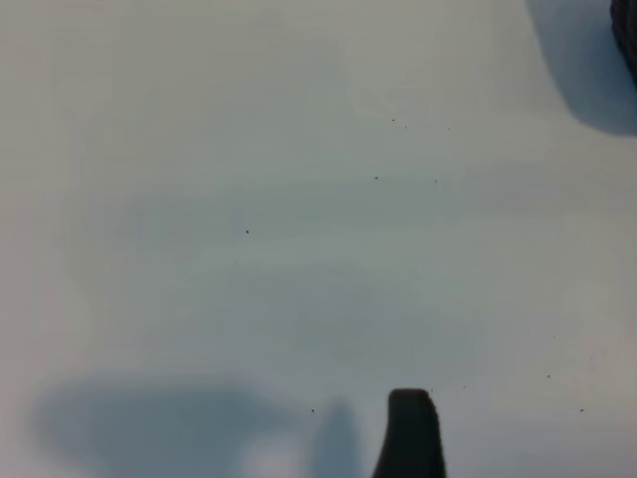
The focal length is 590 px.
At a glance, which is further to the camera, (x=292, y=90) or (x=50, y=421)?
(x=292, y=90)

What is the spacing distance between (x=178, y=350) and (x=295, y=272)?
0.284 feet

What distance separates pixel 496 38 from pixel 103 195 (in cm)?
33.2

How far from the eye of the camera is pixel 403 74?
18.26 inches

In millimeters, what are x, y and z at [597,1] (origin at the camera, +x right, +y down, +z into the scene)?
(239, -203, 501)

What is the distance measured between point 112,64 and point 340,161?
0.672 ft

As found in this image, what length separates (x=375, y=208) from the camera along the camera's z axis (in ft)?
1.327

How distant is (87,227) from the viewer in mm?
403

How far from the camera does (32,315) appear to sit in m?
0.375

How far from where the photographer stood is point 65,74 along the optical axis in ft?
1.541

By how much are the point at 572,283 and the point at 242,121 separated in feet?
0.844

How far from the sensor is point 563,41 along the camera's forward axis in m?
0.478

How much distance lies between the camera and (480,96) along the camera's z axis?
0.450 m

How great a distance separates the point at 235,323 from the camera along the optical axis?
369 mm

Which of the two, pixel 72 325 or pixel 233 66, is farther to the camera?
pixel 233 66

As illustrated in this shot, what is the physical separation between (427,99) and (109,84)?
0.811 ft

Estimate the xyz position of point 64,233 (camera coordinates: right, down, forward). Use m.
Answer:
(-0.170, -0.004, 0.401)

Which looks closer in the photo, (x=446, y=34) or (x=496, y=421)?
(x=496, y=421)

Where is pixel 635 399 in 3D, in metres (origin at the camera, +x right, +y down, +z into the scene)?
(0.184, 0.094, 0.343)

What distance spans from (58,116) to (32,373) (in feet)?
0.645

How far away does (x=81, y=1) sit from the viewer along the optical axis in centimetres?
51.2
